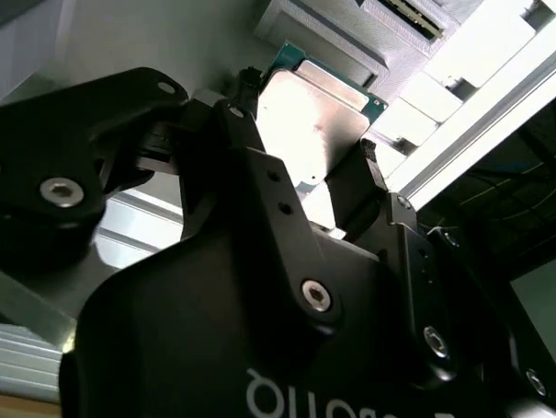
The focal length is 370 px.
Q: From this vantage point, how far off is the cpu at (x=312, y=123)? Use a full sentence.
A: The cpu at (x=312, y=123) lies at roughly 5.8 inches from the camera.
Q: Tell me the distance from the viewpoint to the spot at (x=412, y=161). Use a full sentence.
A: The camera sees the spot at (x=412, y=161) at a depth of 8.3 inches.
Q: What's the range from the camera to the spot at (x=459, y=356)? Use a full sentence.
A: The picture puts the spot at (x=459, y=356) at a depth of 3.4 inches.
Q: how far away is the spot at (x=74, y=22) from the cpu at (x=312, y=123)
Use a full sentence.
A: The distance separating the cpu at (x=312, y=123) and the spot at (x=74, y=22) is roughly 4.3 inches.
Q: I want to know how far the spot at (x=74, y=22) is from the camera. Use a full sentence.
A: The range from the camera to the spot at (x=74, y=22) is 5.9 inches.
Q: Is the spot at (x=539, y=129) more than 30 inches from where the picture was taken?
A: yes
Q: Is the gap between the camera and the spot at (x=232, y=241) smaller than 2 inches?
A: no
